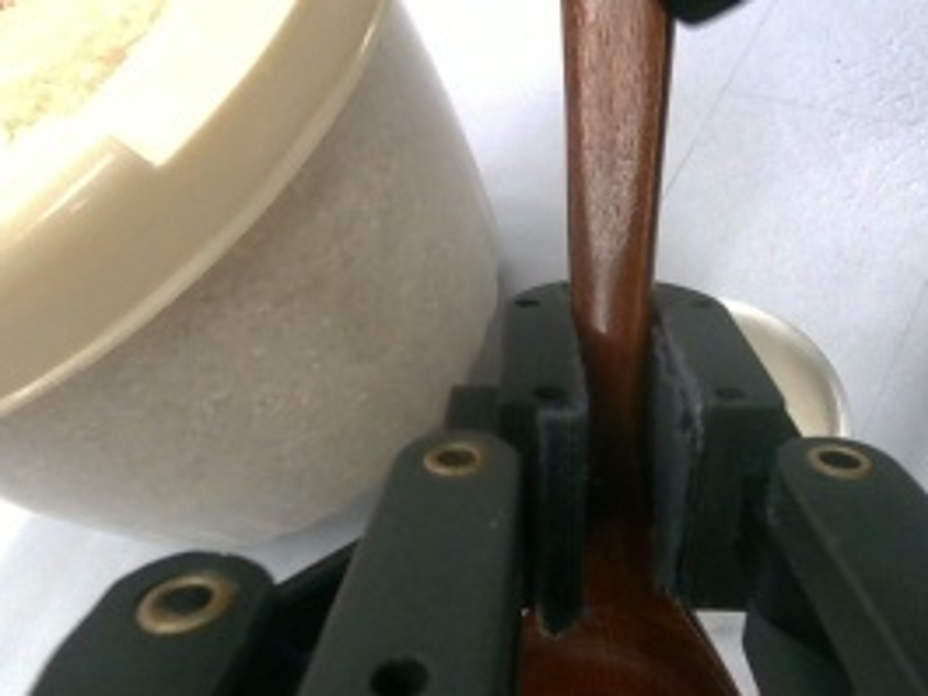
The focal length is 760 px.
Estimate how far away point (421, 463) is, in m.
0.08
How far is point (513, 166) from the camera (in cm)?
29.3
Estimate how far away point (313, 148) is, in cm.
13.1
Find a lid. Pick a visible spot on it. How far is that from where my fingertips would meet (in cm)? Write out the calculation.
Where the fingertips would meet: pixel (587, 387), depth ≈ 10.8 cm
Lid: pixel (8, 278), depth ≈ 11.0 cm
Ahead = object depth - fingertip depth = 11.0 - 10.8 = 0.2 cm
Right of the fingertips ≈ -8.4 cm
Down from the fingertips ≈ -1.6 cm
Total distance = √(ahead² + right² + down²) = √(0.2² + (-8.4)² + (-1.6)²) = 8.6 cm
